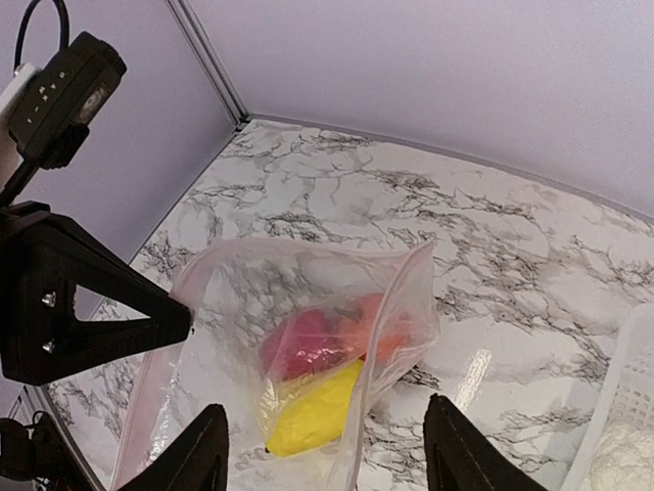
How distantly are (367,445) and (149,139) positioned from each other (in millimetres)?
633

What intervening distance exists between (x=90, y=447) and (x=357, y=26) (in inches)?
29.47

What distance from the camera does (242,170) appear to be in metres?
0.634

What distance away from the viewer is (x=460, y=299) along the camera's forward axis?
1.268 feet

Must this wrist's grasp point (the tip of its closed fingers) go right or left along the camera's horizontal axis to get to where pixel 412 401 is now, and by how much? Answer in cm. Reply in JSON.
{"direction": "right", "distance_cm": 9.9}

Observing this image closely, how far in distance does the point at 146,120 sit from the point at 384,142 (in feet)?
1.469

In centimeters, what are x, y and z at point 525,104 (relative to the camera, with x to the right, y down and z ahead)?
(27.2, -18.0, 38.3)

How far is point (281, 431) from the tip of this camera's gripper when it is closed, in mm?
242

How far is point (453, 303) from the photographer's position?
387 mm

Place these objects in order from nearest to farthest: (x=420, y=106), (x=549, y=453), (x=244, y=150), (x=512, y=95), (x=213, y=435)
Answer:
(x=213, y=435) < (x=549, y=453) < (x=512, y=95) < (x=420, y=106) < (x=244, y=150)

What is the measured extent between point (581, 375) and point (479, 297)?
0.510ft

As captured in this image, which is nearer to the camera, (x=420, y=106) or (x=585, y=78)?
(x=585, y=78)

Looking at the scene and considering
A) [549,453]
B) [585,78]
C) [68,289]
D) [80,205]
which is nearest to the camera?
[68,289]

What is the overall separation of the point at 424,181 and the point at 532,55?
0.783 ft

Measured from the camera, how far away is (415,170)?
51.4 cm

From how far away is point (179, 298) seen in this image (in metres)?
0.148

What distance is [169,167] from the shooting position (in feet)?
2.206

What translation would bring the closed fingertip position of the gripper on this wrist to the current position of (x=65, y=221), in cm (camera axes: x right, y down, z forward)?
(-11.6, -6.1, 3.9)

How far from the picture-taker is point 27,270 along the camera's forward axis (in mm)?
99

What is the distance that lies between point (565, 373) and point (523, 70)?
14.02 inches

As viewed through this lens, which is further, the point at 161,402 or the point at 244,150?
the point at 244,150

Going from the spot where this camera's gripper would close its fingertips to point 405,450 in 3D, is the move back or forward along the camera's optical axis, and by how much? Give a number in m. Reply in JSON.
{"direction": "forward", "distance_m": 0.220}

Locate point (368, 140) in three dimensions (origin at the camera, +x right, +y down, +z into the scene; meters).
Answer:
(0.085, -0.173, 0.580)

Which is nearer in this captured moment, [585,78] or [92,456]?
[585,78]

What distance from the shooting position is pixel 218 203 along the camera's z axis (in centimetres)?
60.4

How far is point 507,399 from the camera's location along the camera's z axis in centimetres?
30.9

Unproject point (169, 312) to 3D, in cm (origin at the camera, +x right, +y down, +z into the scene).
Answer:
(-6.5, 3.0, 14.2)
